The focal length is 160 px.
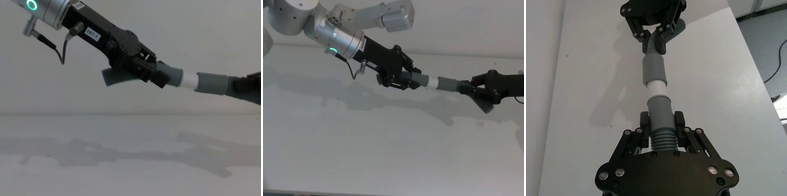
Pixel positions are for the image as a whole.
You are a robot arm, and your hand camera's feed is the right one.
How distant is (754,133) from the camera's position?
0.28m

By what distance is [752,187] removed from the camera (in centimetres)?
24.2

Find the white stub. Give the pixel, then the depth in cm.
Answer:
(657, 91), 17.9 cm

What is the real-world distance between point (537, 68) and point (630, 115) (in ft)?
0.82

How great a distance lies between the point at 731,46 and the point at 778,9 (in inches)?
57.65

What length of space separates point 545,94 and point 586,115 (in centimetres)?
12.7

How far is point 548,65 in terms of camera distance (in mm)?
411

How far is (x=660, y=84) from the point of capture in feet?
0.60

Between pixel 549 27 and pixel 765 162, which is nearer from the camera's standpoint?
pixel 765 162

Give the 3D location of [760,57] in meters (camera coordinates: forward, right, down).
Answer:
(1.189, 0.777, -0.308)

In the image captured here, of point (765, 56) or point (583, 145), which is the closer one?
point (583, 145)

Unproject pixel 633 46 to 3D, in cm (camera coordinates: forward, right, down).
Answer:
(40.9, -5.9, -13.3)

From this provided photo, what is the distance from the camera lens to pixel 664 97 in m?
0.18

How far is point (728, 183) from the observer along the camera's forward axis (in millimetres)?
99

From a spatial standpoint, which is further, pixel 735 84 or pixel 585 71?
pixel 585 71

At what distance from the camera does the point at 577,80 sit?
393mm

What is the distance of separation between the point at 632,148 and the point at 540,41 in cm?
41.5

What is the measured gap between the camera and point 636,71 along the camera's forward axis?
0.38 m
